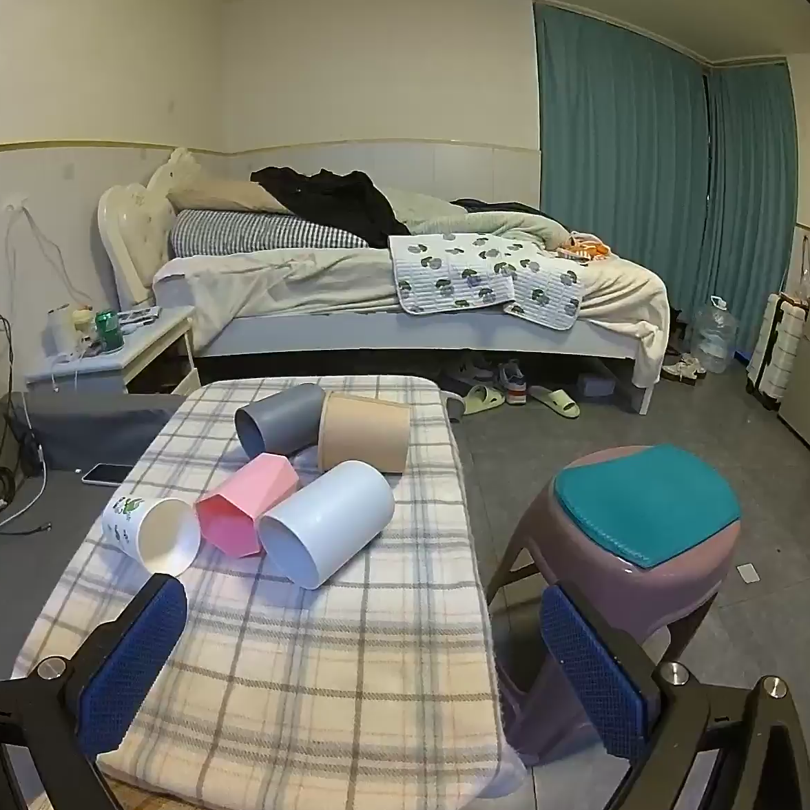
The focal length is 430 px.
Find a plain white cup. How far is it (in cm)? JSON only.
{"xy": [313, 533], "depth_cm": 30.5}
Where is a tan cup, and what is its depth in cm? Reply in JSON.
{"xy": [370, 430], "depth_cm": 41.4}
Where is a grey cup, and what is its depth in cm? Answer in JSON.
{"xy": [279, 424], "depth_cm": 45.2}
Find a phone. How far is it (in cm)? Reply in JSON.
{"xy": [107, 474], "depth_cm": 78.6}
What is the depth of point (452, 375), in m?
1.675
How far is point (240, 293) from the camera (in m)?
1.358
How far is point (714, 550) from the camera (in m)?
0.385
